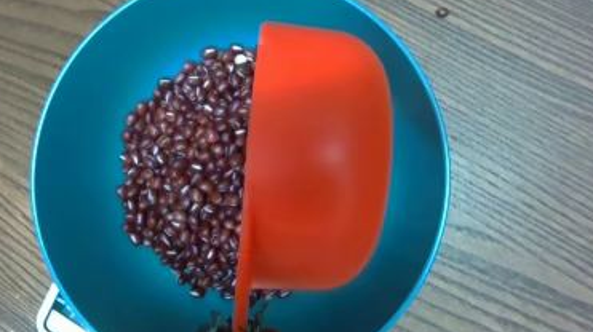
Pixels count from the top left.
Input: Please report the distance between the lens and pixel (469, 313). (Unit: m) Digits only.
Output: 0.29
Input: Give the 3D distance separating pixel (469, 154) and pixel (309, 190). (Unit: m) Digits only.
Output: 0.22
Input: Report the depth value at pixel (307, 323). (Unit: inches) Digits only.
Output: 9
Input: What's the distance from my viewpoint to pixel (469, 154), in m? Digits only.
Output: 0.30
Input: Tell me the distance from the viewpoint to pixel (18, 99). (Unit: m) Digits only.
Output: 0.31
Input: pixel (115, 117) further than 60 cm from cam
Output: Nope.
